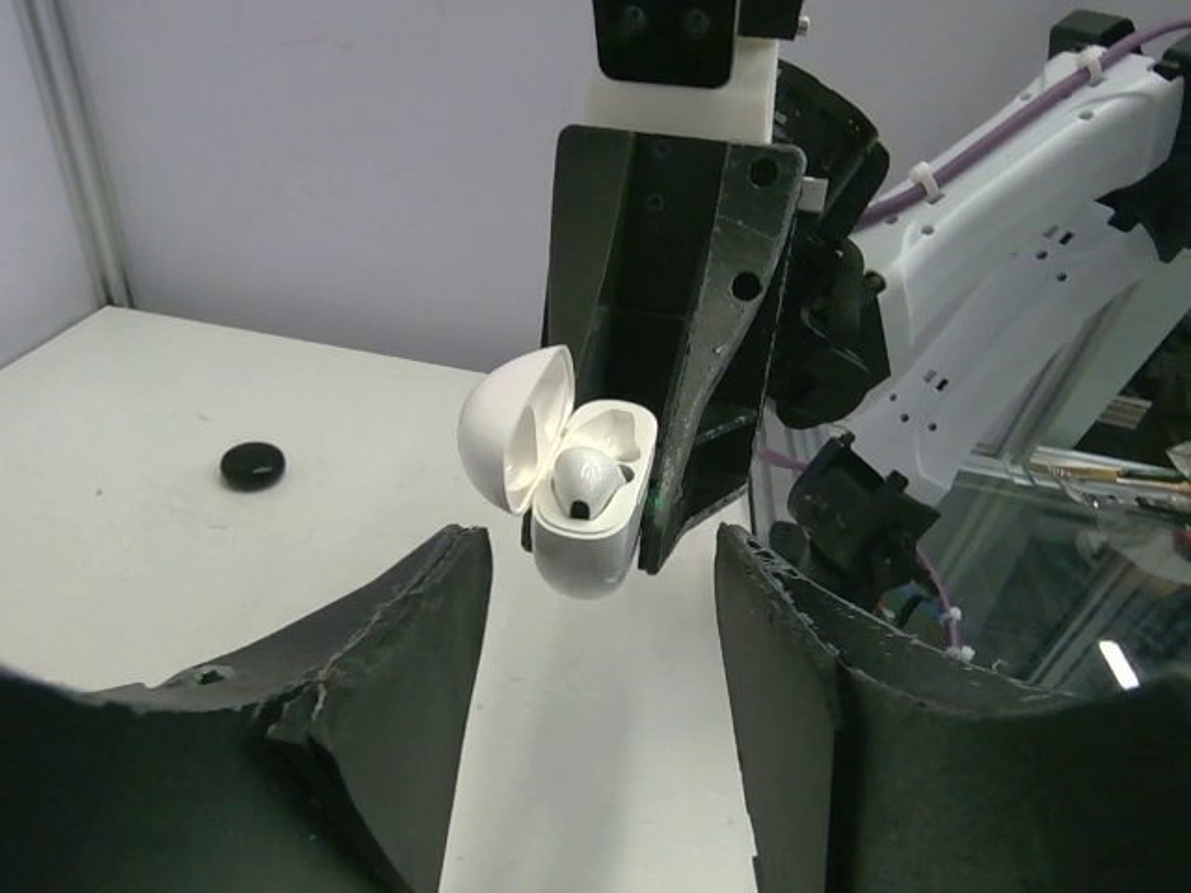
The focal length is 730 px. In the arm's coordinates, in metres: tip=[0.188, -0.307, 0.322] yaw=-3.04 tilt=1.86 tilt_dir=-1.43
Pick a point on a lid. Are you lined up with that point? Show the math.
Lid: pixel (514, 413)
Going straight down, the gripper lands at: (596, 542)
Offset right in the image ≈ -0.018 m
Offset up in the image ≈ 0.006 m
Image right, in the arm's axes = (cos(yaw), sin(yaw)) = (cos(-3.04), sin(-3.04)) = (-0.995, -0.101)
Image up, in the arm's axes = (-sin(yaw), cos(yaw)) = (0.101, -0.995)
Move = offset right * image right + offset up * image up = -0.018 * (-0.995, -0.101) + 0.006 * (0.101, -0.995) = (0.019, -0.004) m
New position = tip + move = (0.188, -0.307) + (0.019, -0.004) = (0.207, -0.311) m
Distance to move = sqrt(0.019^2 + (-0.004)^2) = 0.019 m
Lined up (within 0.02 m)? 0.019 < 0.02, so yes
